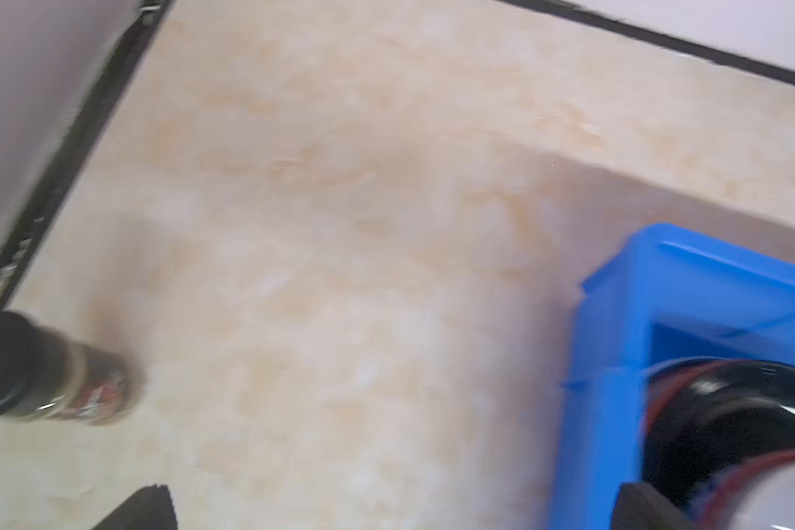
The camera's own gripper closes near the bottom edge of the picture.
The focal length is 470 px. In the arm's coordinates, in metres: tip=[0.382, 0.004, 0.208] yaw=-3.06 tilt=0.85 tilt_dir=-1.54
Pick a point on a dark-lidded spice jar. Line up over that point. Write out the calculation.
Dark-lidded spice jar: pixel (10, 368)
Going straight down, the gripper lands at: (359, 479)
Gap right in the image ≈ -0.143 m
Gap up in the image ≈ 0.042 m
Image right, in the arm's axes = (cos(yaw), sin(yaw)) = (cos(-3.06), sin(-3.06)) = (-0.997, -0.082)
Image up, in the arm's axes = (-sin(yaw), cos(yaw)) = (0.082, -0.997)
Move = gap right * image right + gap up * image up = -0.143 * (-0.997, -0.082) + 0.042 * (0.082, -0.997) = (0.146, -0.030) m
Target = tip + move = (0.382, 0.004) + (0.146, -0.030) = (0.528, -0.026) m
Length of the move = sqrt(0.146^2 + (-0.030)^2) = 0.149 m
Lined up before moving (within 0.02 m)? 0.149 >= 0.02, so no
